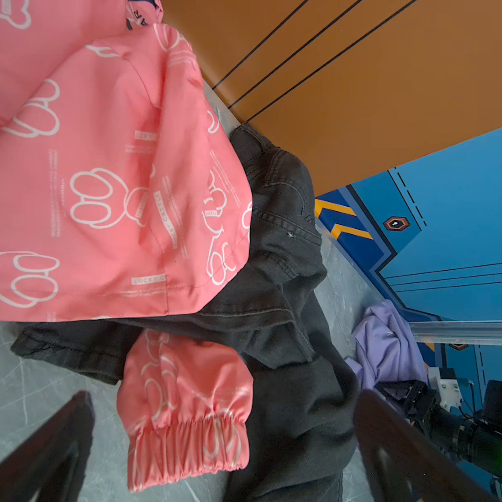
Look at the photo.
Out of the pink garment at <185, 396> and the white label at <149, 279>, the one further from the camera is the white label.
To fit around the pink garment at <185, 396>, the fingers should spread 9.3 cm.
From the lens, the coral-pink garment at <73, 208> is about 18.8 cm away.
